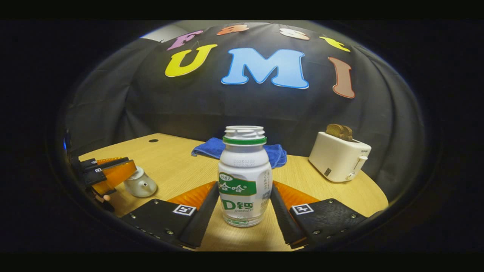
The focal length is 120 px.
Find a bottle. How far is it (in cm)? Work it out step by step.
Location: (244, 164)
Edge pixels: (218, 176), (272, 176)
Apparent span = 272 - 218 = 54 px
Physical span ≈ 5.4 cm
Depth = focal length * physical span / apparent span = 120 * 5.4 / 54 = 12.0 cm
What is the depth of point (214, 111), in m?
0.53
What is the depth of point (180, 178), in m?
0.27
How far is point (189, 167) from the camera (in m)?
0.33
